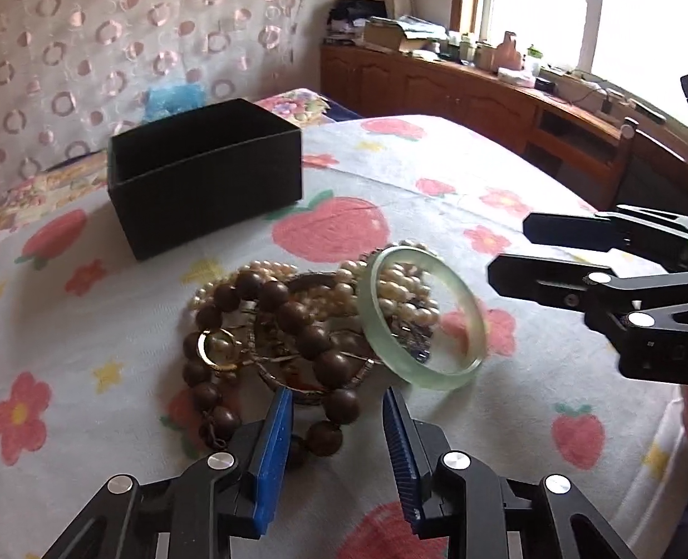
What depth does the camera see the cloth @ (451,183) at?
roughly 285 millimeters

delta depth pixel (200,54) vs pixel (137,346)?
roughly 1403 millimeters

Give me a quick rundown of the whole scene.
A pile of jewelry, including beaded strands and bangles, sits on a table with a fruit-and-flower print cloth, next to a black box. Gripper jaws reach in from the bottom and another set from the right. Behind the table there's a cluttered wooden cabinet under a bright window and a patterned curtain.

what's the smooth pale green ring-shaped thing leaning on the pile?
A bangle bracelet

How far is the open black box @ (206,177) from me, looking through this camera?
roughly 190 millimeters

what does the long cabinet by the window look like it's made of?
Wood

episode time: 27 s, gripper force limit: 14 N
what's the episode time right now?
The episode time is 27 s.

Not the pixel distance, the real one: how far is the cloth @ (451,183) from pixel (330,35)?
roughly 2176 millimeters

